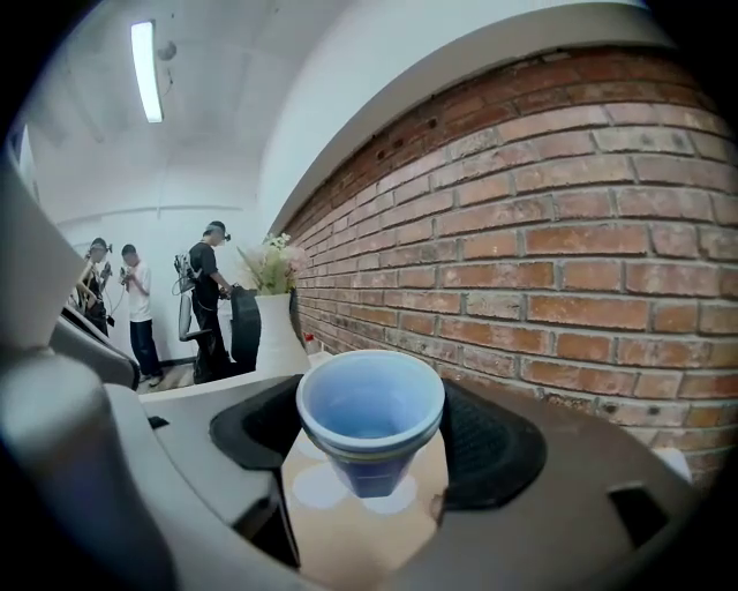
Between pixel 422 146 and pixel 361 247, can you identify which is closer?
pixel 422 146

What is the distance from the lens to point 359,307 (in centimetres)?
64.0

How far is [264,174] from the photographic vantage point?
1.609 metres

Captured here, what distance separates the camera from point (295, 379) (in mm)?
79

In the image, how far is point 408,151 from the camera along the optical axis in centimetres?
40.3

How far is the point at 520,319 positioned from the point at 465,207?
0.251m

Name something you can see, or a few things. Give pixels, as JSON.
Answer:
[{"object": "container", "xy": [370, 434]}]

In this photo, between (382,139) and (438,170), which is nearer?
(438,170)

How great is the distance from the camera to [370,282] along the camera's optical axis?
580 millimetres

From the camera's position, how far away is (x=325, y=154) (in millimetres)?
517

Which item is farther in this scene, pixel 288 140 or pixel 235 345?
pixel 235 345

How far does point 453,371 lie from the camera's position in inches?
14.69

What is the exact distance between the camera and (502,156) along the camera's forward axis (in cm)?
24.0

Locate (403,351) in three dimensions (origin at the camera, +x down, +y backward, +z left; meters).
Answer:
(0.167, -0.495, -0.097)

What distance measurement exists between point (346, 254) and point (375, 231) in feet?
0.600

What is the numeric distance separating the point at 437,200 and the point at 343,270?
1.488 ft

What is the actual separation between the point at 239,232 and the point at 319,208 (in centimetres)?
206.9

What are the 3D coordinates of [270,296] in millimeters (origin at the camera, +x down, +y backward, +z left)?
(2, -252, 157)
